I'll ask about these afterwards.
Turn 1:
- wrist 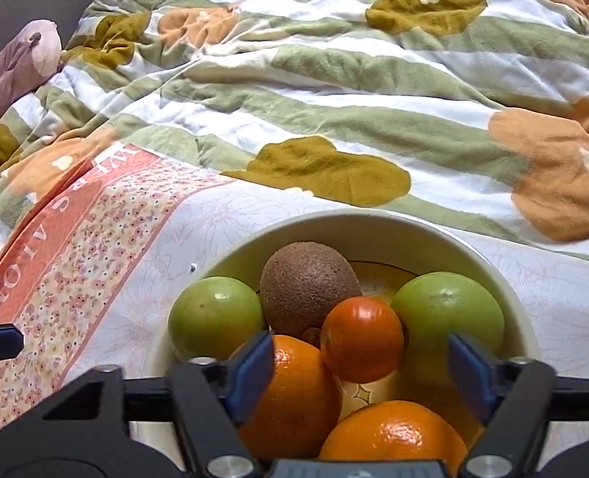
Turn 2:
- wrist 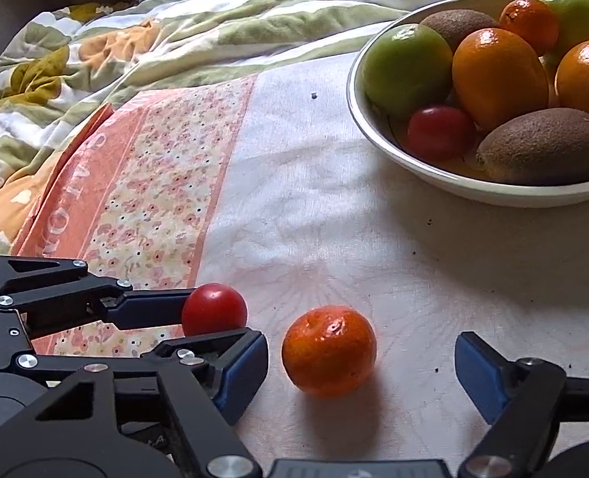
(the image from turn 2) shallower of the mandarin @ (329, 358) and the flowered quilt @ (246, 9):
the mandarin
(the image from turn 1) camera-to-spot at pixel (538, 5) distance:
23 inches
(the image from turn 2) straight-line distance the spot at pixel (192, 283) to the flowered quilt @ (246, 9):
32 inches
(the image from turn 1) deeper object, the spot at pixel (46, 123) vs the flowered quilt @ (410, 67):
the spot at pixel (46, 123)
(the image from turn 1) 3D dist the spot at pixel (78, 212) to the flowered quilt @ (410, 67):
21 inches
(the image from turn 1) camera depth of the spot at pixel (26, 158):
34 inches
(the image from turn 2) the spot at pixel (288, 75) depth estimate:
14 inches
